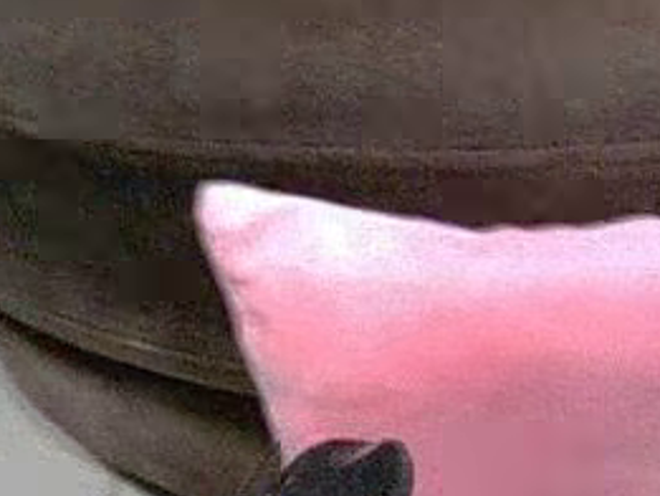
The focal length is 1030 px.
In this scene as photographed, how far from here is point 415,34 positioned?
1.156 feet

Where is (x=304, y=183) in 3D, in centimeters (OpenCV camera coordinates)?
(-0.8, -2.2, 38.0)

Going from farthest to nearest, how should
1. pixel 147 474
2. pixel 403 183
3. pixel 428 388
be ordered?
pixel 147 474, pixel 403 183, pixel 428 388

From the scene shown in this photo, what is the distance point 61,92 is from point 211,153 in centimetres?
6.0

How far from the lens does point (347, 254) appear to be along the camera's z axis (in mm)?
317

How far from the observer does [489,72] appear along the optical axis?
34.7 cm

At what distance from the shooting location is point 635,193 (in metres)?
0.358

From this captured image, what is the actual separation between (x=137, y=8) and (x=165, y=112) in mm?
36

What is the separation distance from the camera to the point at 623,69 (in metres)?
0.338

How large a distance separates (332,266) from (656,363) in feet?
0.331

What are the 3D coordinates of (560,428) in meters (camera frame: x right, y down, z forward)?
(0.067, 0.053, 0.293)

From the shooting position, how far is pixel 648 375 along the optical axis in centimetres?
28.6

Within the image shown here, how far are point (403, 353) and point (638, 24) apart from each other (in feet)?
0.440

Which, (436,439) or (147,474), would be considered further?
(147,474)

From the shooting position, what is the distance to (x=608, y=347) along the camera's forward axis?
28.7 centimetres

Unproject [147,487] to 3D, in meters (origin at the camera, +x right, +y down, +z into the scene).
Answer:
(-0.124, 0.165, 0.714)

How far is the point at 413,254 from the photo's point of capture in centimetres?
30.9

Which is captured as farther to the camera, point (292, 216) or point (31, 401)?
point (31, 401)

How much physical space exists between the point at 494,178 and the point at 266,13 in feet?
0.313

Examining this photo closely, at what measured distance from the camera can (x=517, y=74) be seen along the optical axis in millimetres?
345

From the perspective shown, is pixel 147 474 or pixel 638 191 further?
pixel 147 474

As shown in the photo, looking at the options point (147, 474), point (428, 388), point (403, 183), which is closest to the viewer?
point (428, 388)

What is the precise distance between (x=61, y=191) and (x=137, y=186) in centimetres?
4.2
